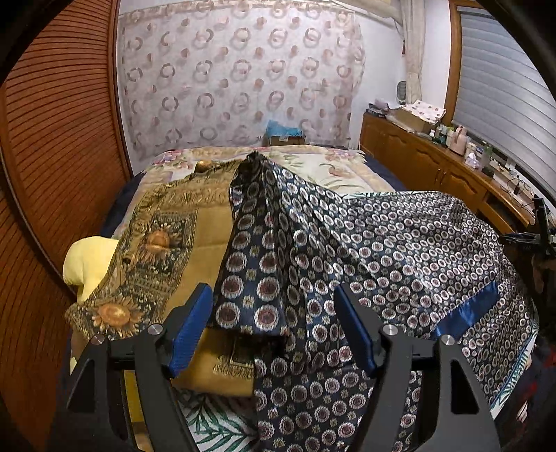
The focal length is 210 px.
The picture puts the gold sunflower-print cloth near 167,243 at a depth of 213 millimeters.
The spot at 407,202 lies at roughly 369 millimeters from the camera.
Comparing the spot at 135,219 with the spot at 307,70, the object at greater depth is the spot at 307,70.
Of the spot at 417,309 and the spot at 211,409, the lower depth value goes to the spot at 211,409.
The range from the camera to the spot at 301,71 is 1559 millimeters.
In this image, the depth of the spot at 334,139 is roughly 2041 millimeters.
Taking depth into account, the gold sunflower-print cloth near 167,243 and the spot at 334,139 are 2221 millimeters apart.
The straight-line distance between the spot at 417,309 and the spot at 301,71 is 2092 millimeters.
